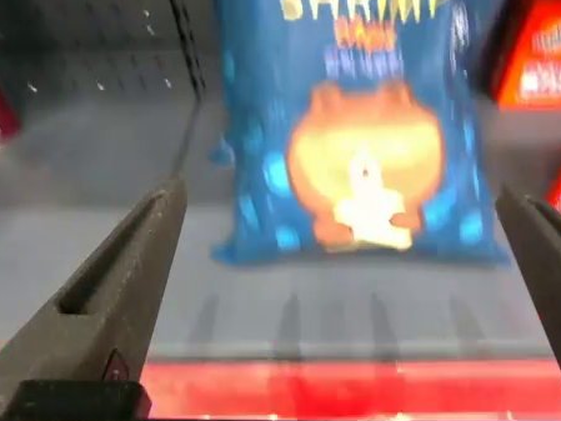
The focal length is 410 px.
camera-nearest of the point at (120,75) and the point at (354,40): The point at (354,40)
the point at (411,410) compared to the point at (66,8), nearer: The point at (411,410)
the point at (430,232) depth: 22.9 cm
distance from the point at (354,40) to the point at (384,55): 1.9 cm
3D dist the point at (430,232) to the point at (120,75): 36.6 cm
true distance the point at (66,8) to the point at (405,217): 37.2 cm
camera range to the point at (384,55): 22.5 cm
